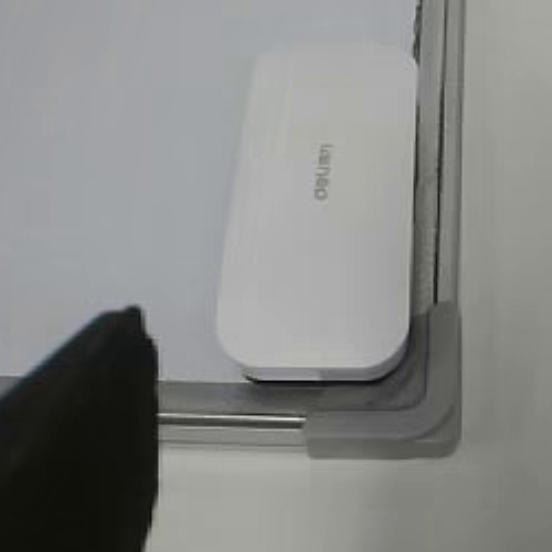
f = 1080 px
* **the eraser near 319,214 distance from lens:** 35.2cm
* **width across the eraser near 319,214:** 6.1cm
